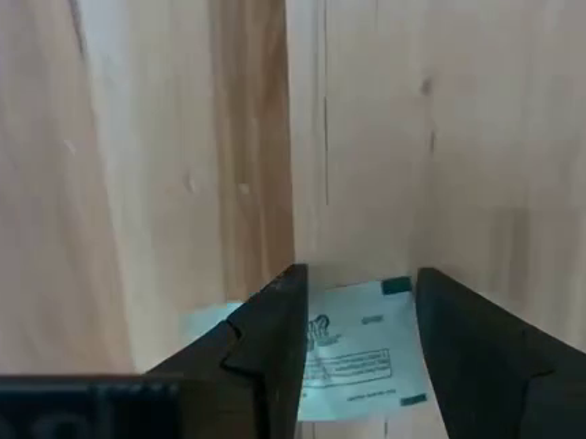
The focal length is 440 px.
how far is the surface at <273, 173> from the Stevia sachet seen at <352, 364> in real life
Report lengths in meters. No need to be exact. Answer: 0.06 m
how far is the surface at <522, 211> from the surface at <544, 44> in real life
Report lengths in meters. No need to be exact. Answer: 0.04 m
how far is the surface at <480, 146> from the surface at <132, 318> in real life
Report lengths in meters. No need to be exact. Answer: 0.10 m
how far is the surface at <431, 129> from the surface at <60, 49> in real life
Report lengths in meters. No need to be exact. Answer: 0.09 m
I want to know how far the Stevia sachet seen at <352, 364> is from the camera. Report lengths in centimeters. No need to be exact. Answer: 12 cm
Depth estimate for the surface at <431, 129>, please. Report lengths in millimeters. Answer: 104 mm
